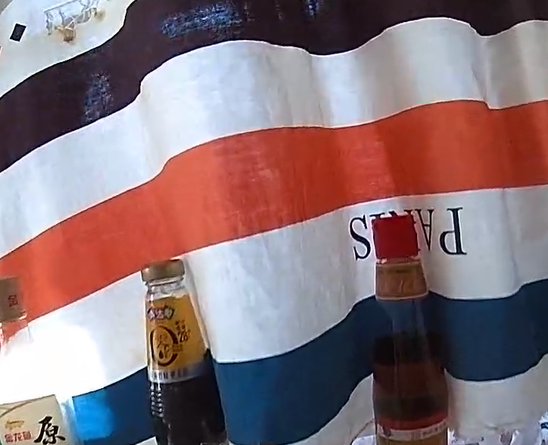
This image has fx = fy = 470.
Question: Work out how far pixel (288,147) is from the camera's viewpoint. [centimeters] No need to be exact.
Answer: 30

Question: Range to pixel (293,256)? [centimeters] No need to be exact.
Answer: 30

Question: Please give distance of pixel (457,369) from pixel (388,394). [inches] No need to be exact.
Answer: 2

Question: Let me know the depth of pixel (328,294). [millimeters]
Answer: 321

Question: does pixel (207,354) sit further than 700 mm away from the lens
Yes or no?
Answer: No

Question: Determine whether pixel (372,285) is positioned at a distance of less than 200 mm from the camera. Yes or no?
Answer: No

